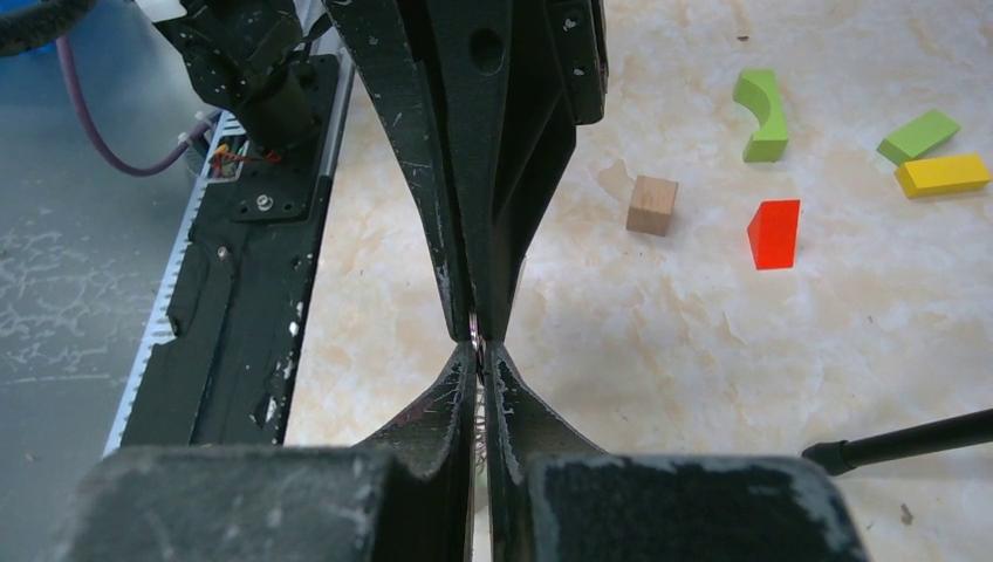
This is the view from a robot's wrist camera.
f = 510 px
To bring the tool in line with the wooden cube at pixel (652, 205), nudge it right.
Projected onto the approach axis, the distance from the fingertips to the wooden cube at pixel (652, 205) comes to 7.6 in.
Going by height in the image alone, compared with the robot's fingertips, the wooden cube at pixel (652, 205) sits higher.
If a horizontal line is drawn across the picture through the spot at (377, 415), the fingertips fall above it.
